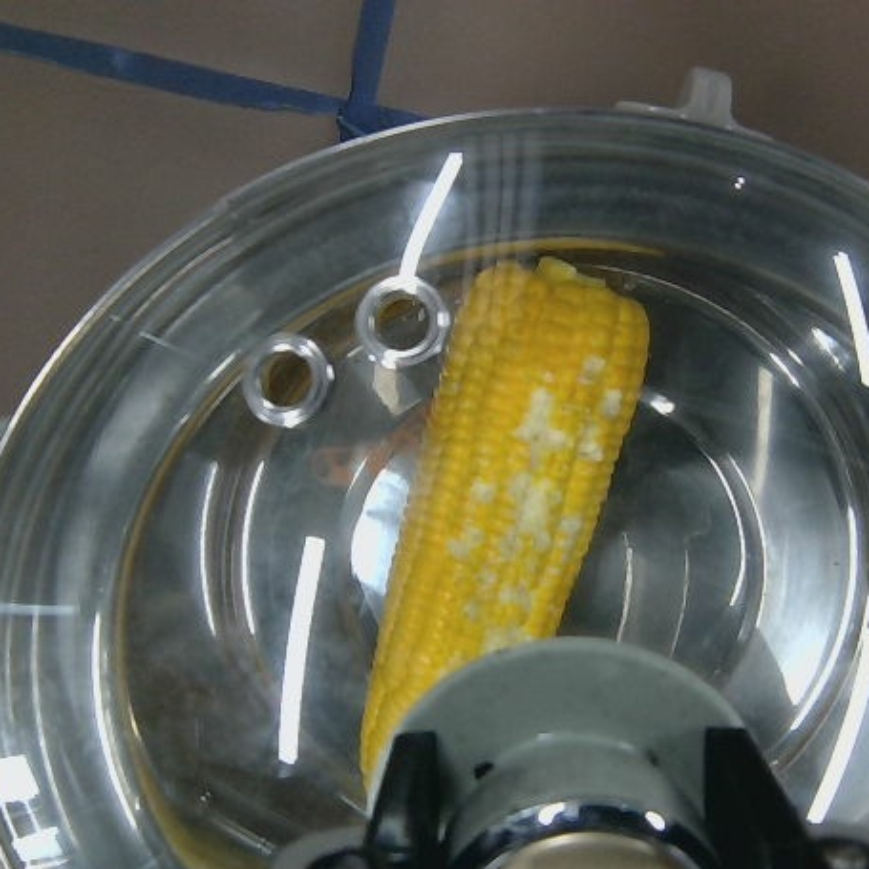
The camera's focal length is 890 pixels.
Does aligning the hand with the lid at (806, 495) involve moving right? (Y/N)
Y
How far up or down in the gripper frame must the TCP shift to be aligned with the lid at (806, 495) in millimeters? Say it as you would aloud.
Up thirty-five millimetres
Under 100 millimetres from my fingertips to the corn at (508, 514)? (Y/N)
Y
Determine if the end effector, advanced 50 millimetres along its pointing direction, would still be short of the lid at (806, 495). (Y/N)
Y
